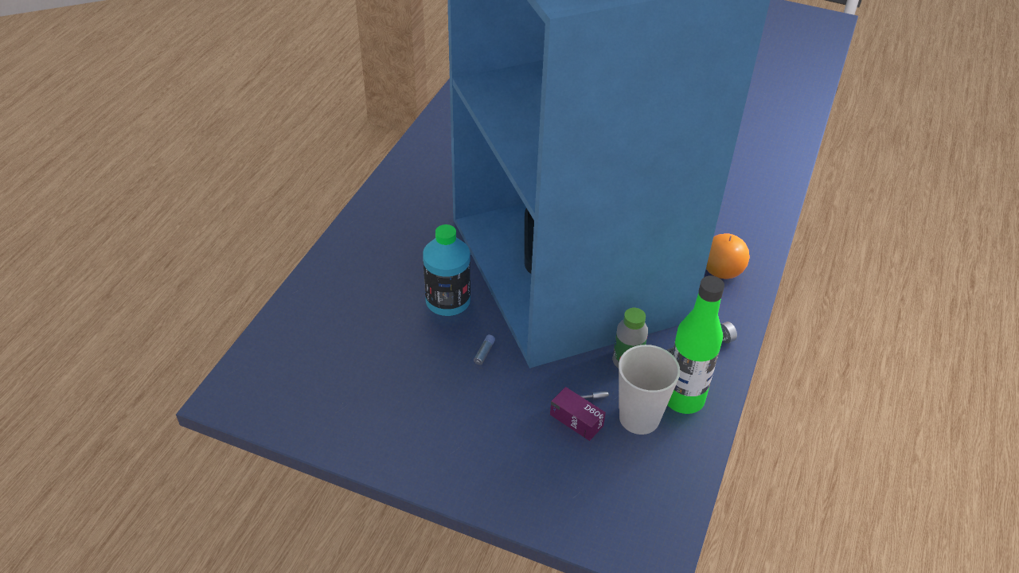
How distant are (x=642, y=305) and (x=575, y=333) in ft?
0.352

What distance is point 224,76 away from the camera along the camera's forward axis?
10.956ft

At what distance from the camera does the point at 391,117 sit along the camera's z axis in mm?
3108

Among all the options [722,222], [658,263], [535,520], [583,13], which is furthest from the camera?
[722,222]

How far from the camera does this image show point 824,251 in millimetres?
2785

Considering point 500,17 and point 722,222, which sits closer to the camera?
point 500,17

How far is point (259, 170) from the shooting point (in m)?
2.983

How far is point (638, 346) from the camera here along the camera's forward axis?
1283 millimetres

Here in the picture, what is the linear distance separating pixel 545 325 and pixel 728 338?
290 millimetres

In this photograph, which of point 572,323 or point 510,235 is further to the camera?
point 510,235

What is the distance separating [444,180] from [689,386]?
62.3cm

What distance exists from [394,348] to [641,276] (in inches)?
14.93

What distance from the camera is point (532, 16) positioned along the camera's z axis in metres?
1.379

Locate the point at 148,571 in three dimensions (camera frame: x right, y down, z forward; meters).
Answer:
(-0.773, 0.609, 2.038)

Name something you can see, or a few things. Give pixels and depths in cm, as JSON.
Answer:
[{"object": "bottle", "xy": [698, 348], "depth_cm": 124.4}]

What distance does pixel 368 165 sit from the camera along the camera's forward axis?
118.59 inches

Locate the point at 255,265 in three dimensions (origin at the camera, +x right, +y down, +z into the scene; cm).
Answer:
(-71.9, -6.0, 269.0)

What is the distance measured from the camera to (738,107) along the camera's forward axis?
3.873ft
